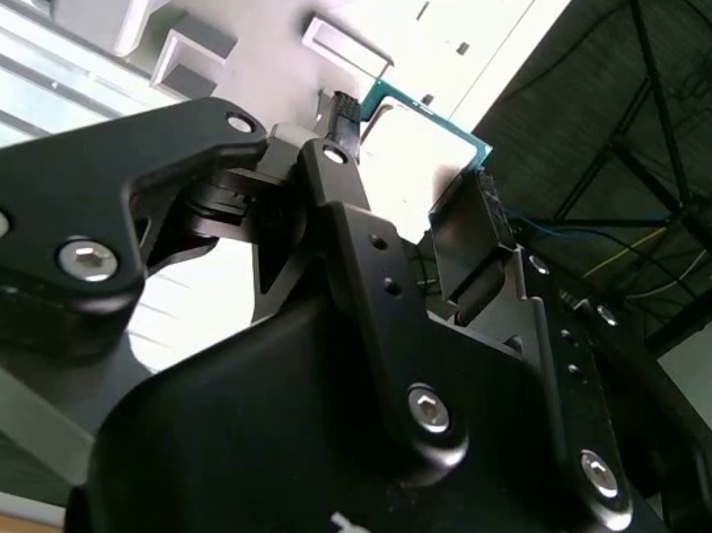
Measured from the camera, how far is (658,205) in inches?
53.15

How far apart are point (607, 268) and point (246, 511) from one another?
159.3cm

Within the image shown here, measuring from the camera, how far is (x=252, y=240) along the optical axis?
11.5cm

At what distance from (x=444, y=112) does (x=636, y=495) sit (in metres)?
0.31

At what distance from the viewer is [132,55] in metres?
0.33

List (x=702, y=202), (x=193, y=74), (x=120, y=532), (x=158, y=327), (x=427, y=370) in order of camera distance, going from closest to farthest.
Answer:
(x=120, y=532) → (x=427, y=370) → (x=193, y=74) → (x=158, y=327) → (x=702, y=202)

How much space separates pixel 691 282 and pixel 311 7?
1592mm

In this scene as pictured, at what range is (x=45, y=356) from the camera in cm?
6.6

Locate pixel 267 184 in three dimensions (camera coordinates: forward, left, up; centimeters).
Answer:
(10.7, 1.8, 1.7)

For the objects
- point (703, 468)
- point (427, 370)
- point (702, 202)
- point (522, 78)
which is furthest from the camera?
point (702, 202)

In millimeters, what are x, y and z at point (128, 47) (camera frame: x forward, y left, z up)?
(197, 87, 83)

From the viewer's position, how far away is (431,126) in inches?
5.68

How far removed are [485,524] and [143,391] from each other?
0.05 m

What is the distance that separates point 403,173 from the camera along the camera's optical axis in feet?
0.50

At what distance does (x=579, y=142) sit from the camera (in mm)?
1260

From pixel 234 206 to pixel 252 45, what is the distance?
0.25 m

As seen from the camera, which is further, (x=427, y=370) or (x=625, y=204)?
(x=625, y=204)

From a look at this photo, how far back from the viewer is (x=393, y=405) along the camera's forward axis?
0.07m

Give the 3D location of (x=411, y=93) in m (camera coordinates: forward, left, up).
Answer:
(0.355, -0.038, 0.119)

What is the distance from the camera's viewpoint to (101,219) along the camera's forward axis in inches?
2.83

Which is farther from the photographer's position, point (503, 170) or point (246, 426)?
point (503, 170)

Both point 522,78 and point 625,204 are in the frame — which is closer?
point 522,78

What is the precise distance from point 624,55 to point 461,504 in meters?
1.33
